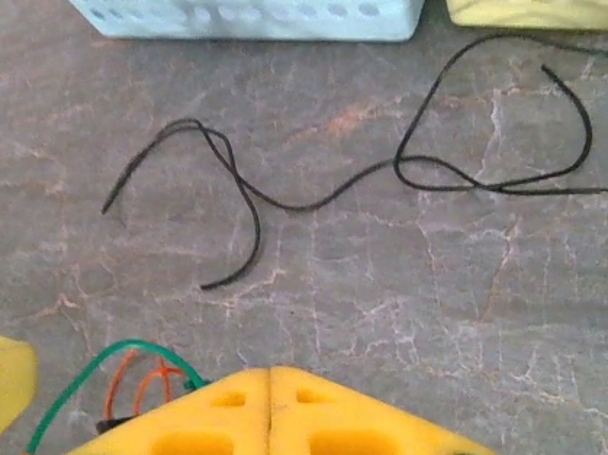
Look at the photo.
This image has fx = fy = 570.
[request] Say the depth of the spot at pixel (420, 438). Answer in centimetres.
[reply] 7.1cm
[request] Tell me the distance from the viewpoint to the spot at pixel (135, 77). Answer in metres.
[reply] 0.307m
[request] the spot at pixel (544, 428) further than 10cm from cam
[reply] yes
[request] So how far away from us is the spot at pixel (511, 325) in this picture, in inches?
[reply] 7.4in
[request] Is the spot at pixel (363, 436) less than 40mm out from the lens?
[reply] no
